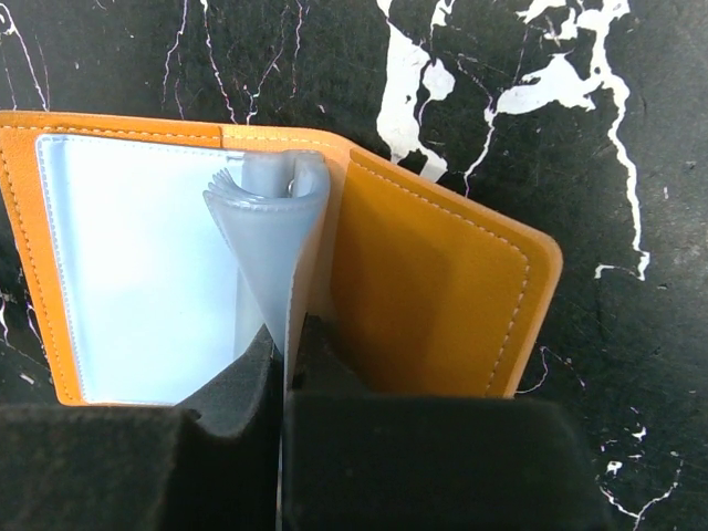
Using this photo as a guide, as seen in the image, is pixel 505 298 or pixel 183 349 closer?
pixel 505 298

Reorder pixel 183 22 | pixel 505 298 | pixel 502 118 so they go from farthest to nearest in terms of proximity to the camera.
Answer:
1. pixel 183 22
2. pixel 502 118
3. pixel 505 298

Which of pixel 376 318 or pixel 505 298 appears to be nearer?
pixel 505 298

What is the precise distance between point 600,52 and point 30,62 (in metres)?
0.177

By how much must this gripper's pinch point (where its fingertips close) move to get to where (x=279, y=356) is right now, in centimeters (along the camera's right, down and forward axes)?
(0.2, 0.1, -4.1)

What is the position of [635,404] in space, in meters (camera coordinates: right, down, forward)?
(0.070, 0.035, 0.125)

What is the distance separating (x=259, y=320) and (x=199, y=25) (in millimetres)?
83

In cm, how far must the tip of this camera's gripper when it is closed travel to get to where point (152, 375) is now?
5.0

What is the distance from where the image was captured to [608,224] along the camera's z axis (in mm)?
111

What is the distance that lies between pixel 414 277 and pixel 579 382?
5.7 cm

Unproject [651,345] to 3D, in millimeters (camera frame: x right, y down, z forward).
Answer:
(70, 19, 118)

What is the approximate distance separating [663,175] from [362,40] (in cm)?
7.2

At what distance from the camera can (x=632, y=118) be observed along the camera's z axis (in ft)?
0.332

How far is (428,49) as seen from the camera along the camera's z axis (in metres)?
0.111

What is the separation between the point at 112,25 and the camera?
14.1 centimetres

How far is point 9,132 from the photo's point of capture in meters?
0.111

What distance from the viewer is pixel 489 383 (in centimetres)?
9.7

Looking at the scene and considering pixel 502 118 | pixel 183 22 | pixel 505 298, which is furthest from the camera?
pixel 183 22

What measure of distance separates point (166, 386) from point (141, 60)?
0.340 ft

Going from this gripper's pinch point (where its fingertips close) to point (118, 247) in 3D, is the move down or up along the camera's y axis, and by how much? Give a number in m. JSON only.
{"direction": "up", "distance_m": 0.024}

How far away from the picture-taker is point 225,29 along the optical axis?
0.128m

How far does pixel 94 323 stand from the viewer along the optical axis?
0.141 m

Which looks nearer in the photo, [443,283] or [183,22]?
[443,283]

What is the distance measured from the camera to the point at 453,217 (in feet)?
0.310

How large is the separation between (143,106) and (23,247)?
56 millimetres

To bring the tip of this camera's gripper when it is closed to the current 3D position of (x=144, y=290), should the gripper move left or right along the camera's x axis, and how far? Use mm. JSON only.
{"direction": "left", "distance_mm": 42}

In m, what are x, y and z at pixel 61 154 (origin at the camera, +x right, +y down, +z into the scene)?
(-0.074, -0.028, 0.115)
